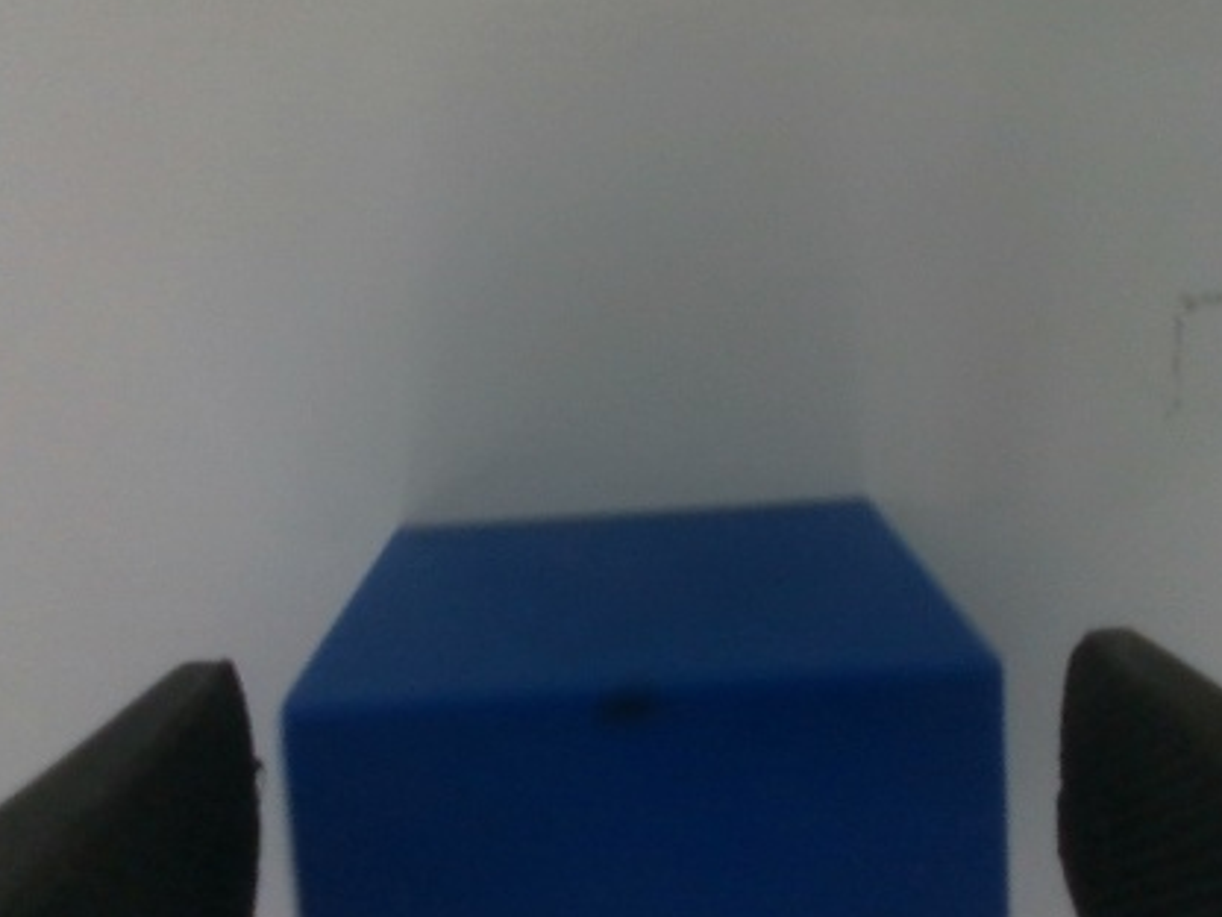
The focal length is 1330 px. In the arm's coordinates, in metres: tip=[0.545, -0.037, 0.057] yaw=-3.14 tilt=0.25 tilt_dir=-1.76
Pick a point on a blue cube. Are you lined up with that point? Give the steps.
Blue cube: pixel (641, 736)
Going straight down, the gripper lands at: (669, 758)
Offset right in the picture ~ -0.003 m
Offset up in the picture ~ 0.007 m
Picture right, in the arm's axes = (cos(yaw), sin(yaw)) = (cos(-3.14), sin(-3.14)) = (-1.000, -0.002)
Picture up, in the arm's axes = (-sin(yaw), cos(yaw)) = (0.002, -1.000)
Move = offset right * picture right + offset up * picture up = -0.003 * (-1.000, -0.002) + 0.007 * (0.002, -1.000) = (0.003, -0.007) m
Goal = tip + move = (0.545, -0.037) + (0.003, -0.007) = (0.548, -0.044) m
Distance to move = sqrt(0.003**2 + (-0.007)**2) = 0.008 m
Lined up (within 0.02 m)? 0.008 < 0.02, so yes
